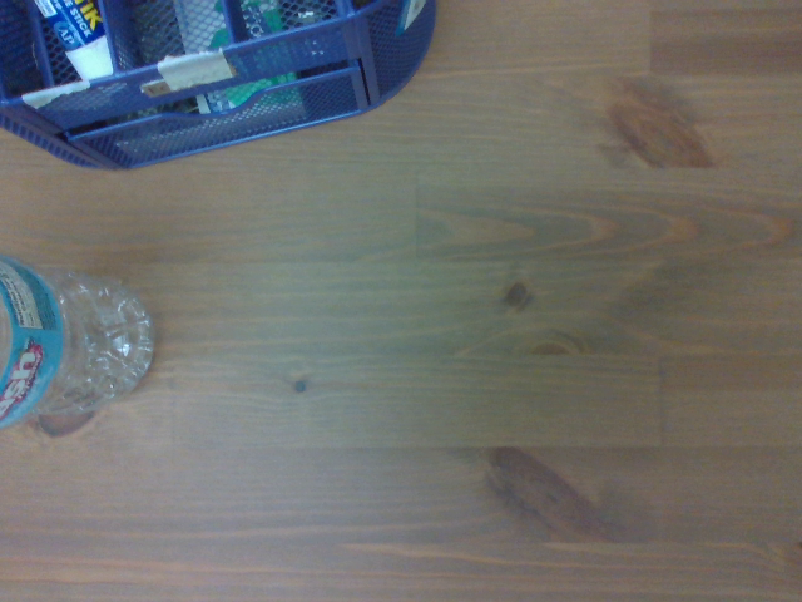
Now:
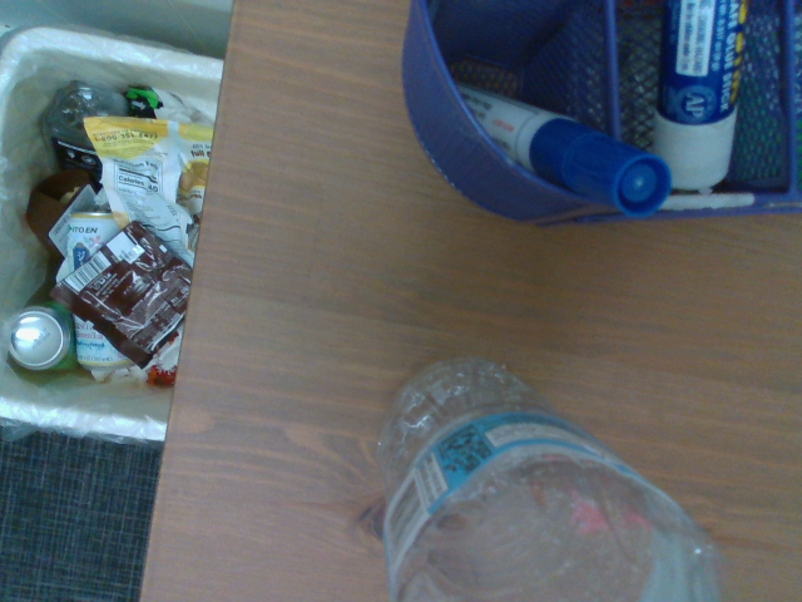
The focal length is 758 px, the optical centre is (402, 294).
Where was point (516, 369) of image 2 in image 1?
[131, 282]
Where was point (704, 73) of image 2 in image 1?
[55, 12]
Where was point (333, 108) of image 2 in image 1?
out of view
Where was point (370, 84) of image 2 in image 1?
out of view
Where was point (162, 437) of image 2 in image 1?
hidden
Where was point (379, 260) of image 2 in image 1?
[9, 219]
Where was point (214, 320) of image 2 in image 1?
out of view
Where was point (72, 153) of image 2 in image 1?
out of view
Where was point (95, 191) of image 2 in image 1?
out of view
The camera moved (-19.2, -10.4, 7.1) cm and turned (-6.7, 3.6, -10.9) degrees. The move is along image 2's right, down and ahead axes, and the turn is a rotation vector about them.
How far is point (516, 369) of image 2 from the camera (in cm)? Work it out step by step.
Match in image 1: (131, 282)
Lens distortion: small
Without the rotation = (131, 282) rotated by (6.7, -3.6, 10.9) degrees = (88, 134)
Shift in x = 88 - 516 = -428 px
Pixels from centre = 88 - 402 = -314 px
Depth = (focal length * move right - pixels from centre * move ahead) / shift = (758 * (-19.2) - (-314) * 7.1) / (-428) = (-14553.6 - (-2229.4)) / (-428) = -12324.2 / (-428) = 28.8 cm
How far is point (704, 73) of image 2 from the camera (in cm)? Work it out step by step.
Match in image 1: (55, 12)
Lens distortion: small
Without the rotation = (55, 12) rotated by (6.7, -3.6, 10.9) degrees = (48, -177)
Shift in x = 48 - 704 = -656 px
Pixels from centre = 48 - 402 = -354 px
Depth = (focal length * move right - pixels from centre * move ahead) / shift = (758 * (-19.2) - (-354) * 7.1) / (-656) = (-14553.6 - (-2513.4)) / (-656) = -12040.2 / (-656) = 18.4 cm
